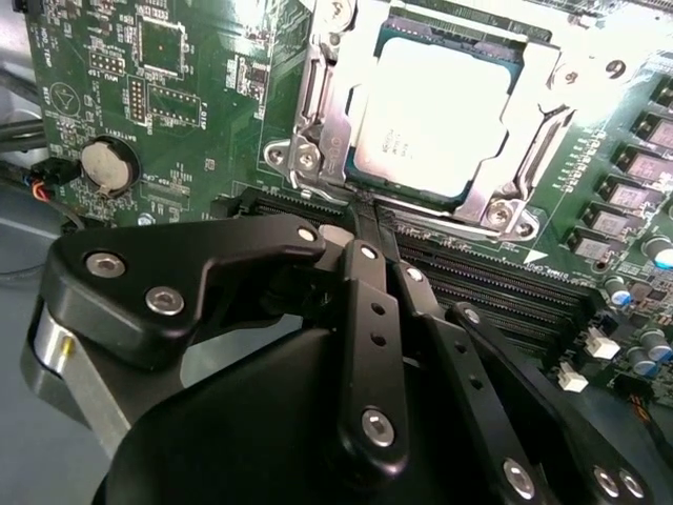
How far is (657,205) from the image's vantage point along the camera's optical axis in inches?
5.38

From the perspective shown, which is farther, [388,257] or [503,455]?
[388,257]

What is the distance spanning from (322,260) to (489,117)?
0.221 feet

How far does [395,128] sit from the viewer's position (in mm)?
132

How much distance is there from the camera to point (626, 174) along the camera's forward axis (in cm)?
12.8

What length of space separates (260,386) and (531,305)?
0.131 meters

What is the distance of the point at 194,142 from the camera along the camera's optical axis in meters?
0.157

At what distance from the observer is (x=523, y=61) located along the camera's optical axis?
0.117 meters

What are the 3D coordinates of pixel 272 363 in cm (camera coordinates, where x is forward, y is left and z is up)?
(7.5, 1.1, -2.0)

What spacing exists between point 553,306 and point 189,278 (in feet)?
0.466

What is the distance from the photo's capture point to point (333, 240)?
12.6 centimetres

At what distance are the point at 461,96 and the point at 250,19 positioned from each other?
0.070 metres

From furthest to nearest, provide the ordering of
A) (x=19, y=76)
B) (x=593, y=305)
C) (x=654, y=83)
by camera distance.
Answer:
(x=19, y=76), (x=593, y=305), (x=654, y=83)

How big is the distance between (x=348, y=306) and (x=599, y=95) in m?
0.102

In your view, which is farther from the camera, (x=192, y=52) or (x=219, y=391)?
(x=192, y=52)

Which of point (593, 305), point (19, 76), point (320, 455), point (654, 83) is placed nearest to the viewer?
point (320, 455)

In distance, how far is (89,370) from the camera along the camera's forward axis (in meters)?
0.067

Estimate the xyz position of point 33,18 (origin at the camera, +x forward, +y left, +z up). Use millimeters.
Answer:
(143, 105, 81)

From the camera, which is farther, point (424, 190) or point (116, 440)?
point (424, 190)

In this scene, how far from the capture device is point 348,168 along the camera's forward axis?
14.4 centimetres

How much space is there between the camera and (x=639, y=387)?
176 millimetres

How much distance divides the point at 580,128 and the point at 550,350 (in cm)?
9.1

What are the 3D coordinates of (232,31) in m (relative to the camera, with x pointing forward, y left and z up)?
(0.133, 0.033, 0.071)
